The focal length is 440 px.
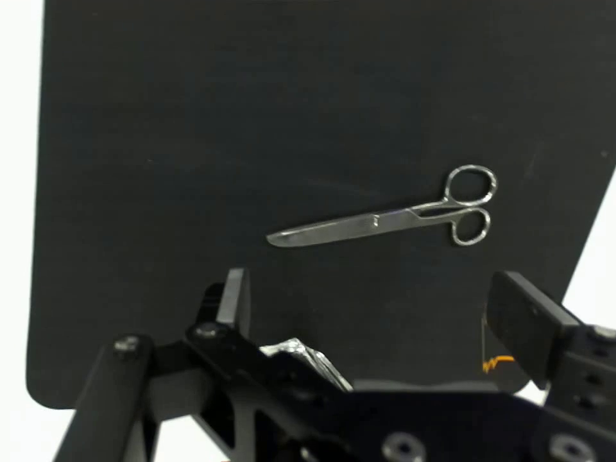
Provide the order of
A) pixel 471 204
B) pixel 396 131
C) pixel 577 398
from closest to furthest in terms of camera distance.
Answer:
1. pixel 577 398
2. pixel 396 131
3. pixel 471 204

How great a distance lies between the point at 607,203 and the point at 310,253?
24.0 centimetres

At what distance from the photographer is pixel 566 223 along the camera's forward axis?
333 mm

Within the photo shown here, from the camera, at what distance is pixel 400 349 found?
12.31 inches

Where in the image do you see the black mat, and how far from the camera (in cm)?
(184, 141), 21.5 cm

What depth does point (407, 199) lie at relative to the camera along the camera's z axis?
27.5 cm

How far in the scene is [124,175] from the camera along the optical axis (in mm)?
210

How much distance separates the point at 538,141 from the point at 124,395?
0.30 metres

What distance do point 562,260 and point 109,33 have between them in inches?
13.29

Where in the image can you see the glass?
(305, 355)

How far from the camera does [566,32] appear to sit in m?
0.28

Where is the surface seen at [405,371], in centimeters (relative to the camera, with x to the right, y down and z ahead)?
(6.9, 10.1, 32.2)

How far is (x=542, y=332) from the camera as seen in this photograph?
127 millimetres

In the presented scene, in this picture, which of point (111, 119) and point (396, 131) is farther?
point (396, 131)

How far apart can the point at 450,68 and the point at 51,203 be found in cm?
22.5

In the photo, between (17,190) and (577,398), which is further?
(17,190)

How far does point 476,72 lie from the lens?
264mm

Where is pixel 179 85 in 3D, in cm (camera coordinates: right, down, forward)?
(-6.1, -6.9, 20.6)

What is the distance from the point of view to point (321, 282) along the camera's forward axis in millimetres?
271
